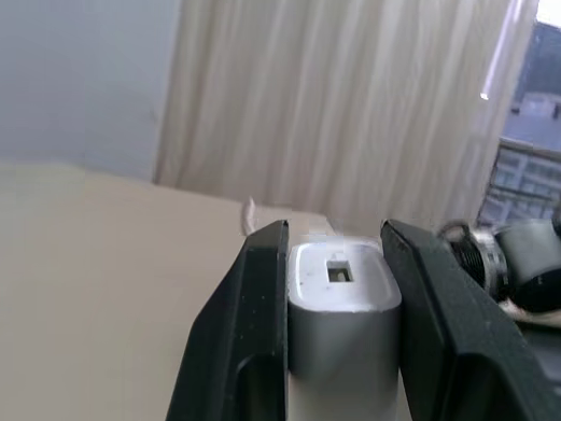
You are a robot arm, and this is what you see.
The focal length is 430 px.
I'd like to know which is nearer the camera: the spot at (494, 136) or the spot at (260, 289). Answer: The spot at (260, 289).
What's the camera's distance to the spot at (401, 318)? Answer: Around 3.1 inches.
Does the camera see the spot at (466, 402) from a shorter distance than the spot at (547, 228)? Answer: Yes.
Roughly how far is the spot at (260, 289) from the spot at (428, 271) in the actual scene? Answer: Around 1.1 inches.
